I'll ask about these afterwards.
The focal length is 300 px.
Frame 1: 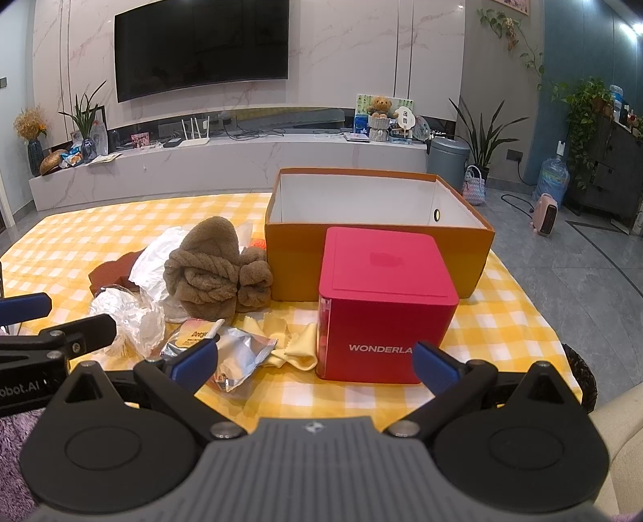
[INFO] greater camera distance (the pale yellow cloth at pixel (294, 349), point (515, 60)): point (515, 60)
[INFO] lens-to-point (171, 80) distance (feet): 4.9
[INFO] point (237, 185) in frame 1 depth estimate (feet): 5.9
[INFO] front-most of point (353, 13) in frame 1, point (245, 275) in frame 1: point (245, 275) in frame 1
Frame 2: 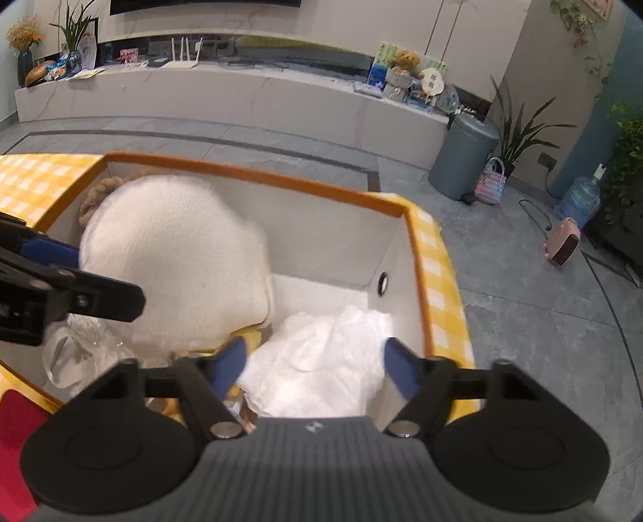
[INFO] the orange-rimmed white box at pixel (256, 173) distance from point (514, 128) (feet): 5.6
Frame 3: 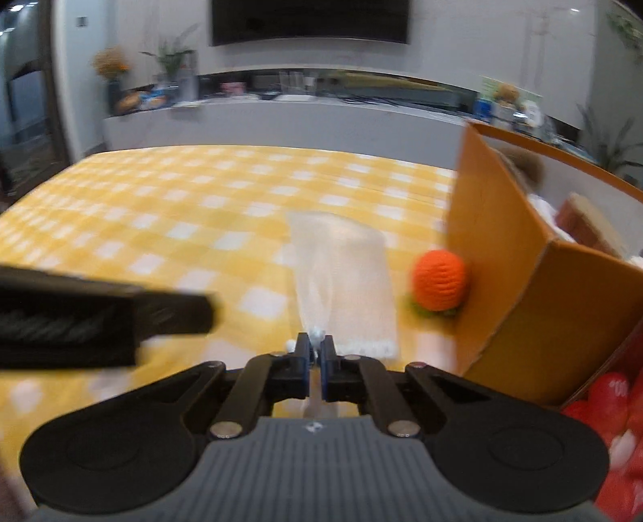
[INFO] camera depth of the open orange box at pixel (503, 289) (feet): 0.4
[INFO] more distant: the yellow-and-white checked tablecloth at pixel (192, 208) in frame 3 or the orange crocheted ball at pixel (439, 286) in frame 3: yellow-and-white checked tablecloth
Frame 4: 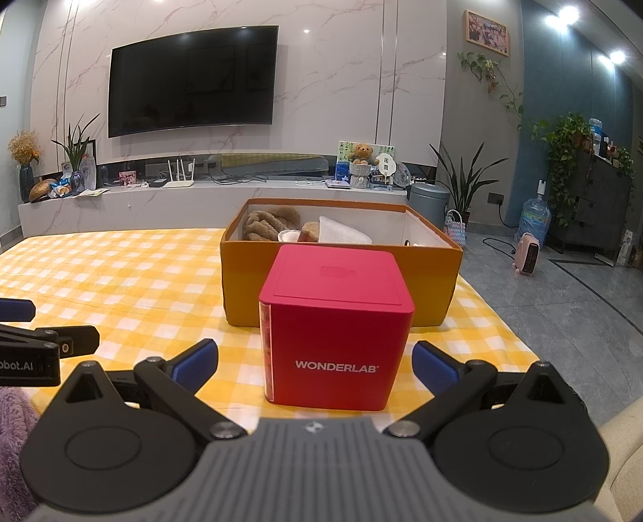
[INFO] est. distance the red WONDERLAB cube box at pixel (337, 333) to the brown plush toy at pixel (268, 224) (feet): 1.0
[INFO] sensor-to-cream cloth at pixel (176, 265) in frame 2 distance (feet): 0.6
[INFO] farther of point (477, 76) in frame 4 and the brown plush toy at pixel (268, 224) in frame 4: point (477, 76) in frame 4
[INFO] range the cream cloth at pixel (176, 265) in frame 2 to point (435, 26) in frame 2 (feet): 5.6
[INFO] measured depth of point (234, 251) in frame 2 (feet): 0.7
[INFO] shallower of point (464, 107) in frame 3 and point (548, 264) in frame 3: point (548, 264) in frame 3
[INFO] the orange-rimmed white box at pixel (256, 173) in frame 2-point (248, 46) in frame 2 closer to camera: orange-rimmed white box at pixel (256, 173) in frame 2
